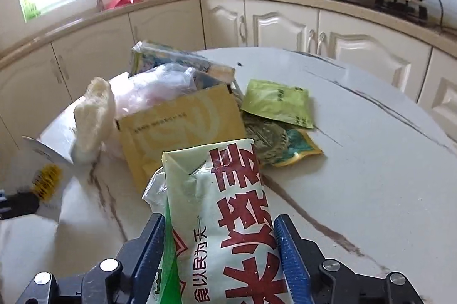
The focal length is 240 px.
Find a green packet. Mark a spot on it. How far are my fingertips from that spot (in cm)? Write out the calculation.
Where the fingertips would meet: at (219, 223), depth ~ 12.9 cm
Green packet: at (270, 100), depth ~ 25.4 cm
Ahead = object depth - fingertip depth = 25.4 - 12.9 = 12.5 cm
Right of the fingertips ~ 5.8 cm
Down from the fingertips ~ -10.0 cm
Straight-line distance = sqrt(ahead**2 + right**2 + down**2) = sqrt(12.5**2 + 5.8**2 + (-10.0)**2) = 17.0 cm
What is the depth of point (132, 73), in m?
0.24
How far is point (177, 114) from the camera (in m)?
0.19
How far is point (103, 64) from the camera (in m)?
1.08
